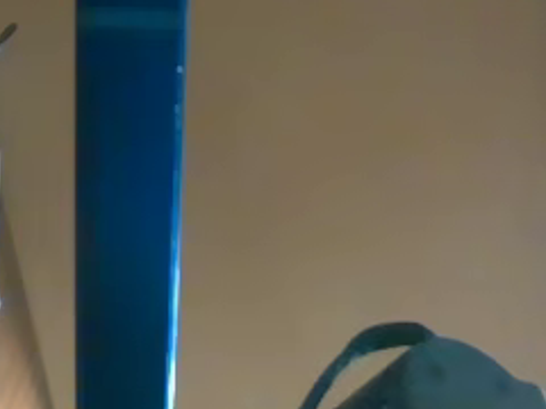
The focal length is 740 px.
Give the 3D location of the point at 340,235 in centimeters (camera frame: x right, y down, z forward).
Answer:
(8.4, 4.2, 100.5)

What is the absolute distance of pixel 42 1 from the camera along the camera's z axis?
3.038 feet

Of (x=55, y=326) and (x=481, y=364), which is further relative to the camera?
(x=55, y=326)

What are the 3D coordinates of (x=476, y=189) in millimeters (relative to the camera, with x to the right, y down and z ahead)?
(251, -17, 1003)

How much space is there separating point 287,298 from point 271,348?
0.078 m

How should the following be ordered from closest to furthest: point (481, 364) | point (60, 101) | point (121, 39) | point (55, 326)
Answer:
point (121, 39) → point (481, 364) → point (60, 101) → point (55, 326)

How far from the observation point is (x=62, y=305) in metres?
1.018

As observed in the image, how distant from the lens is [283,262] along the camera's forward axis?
1011 millimetres

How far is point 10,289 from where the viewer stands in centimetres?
93.8

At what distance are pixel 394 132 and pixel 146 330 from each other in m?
0.933

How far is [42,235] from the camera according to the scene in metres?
0.990

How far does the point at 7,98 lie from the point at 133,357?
37.61 inches

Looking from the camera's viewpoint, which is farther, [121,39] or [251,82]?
[251,82]

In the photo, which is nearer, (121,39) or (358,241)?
(121,39)

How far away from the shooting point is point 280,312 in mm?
1028

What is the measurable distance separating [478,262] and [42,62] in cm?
62.6

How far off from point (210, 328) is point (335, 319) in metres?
0.171

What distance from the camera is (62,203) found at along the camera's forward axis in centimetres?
98.2

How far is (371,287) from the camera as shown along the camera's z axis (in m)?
1.024

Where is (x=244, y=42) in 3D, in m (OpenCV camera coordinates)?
(-0.039, -0.201, 0.943)

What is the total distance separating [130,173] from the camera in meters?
0.064

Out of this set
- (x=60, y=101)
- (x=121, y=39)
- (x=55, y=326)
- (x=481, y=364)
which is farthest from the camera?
(x=55, y=326)

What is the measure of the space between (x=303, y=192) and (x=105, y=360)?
3.033 ft
